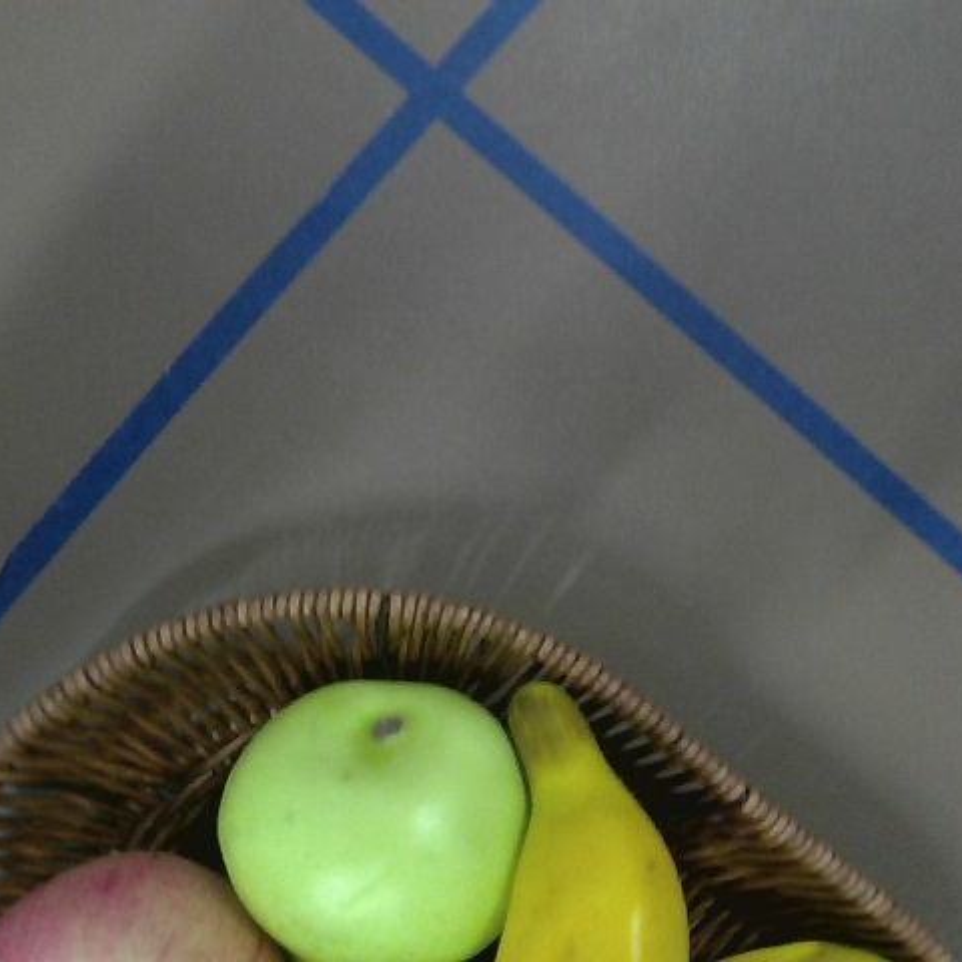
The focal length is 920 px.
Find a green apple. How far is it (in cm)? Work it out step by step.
Location: (373, 812)
Edges: (219, 820), (526, 820)
Span in the image = 526 - 219 = 307 px
Physical span ≈ 7.0 cm
Depth = focal length · physical span / span in the image = 920 · 7.0 / 307 = 21.0 cm
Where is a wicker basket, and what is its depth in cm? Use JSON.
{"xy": [115, 762], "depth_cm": 24.9}
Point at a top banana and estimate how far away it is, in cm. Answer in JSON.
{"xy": [596, 896], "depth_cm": 18.9}
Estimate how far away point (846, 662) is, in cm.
27.5
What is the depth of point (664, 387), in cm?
26.6
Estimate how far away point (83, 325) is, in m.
0.258
